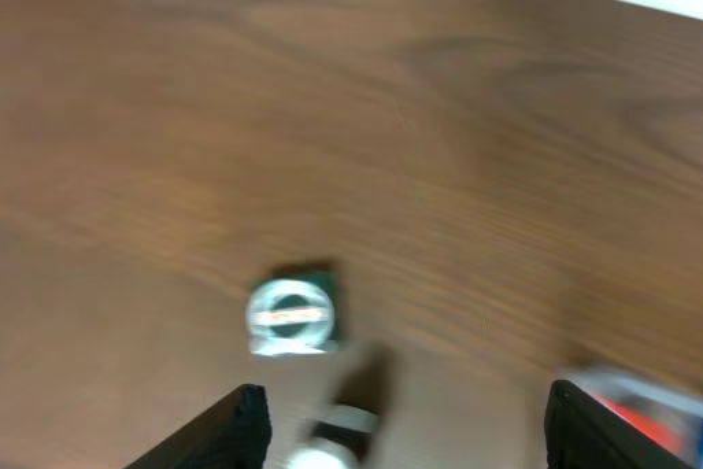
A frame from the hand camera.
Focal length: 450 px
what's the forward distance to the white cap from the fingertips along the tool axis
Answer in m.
0.100 m
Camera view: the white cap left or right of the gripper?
left
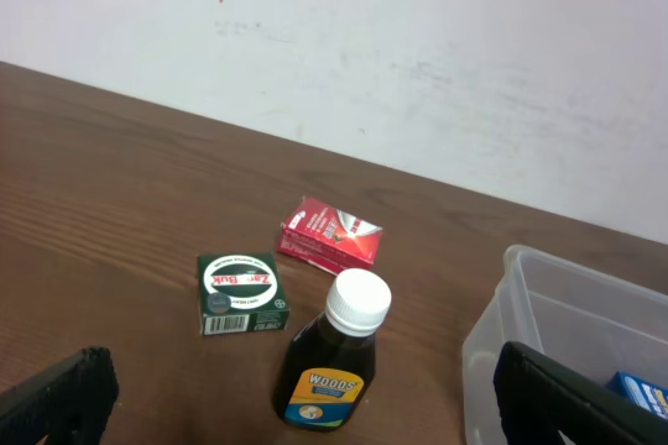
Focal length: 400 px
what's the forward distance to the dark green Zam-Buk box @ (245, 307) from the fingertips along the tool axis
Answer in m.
0.160 m
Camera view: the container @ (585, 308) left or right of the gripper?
right
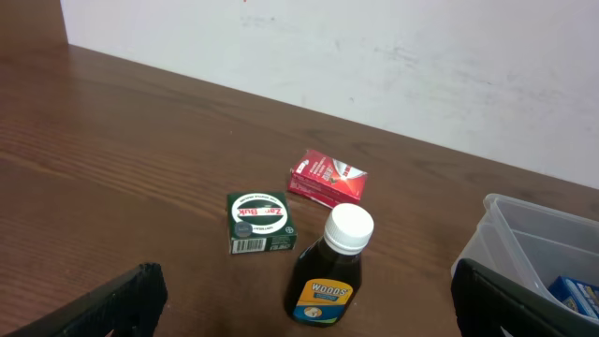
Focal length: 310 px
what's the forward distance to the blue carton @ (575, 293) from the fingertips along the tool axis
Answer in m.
0.148 m
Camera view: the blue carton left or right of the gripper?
right
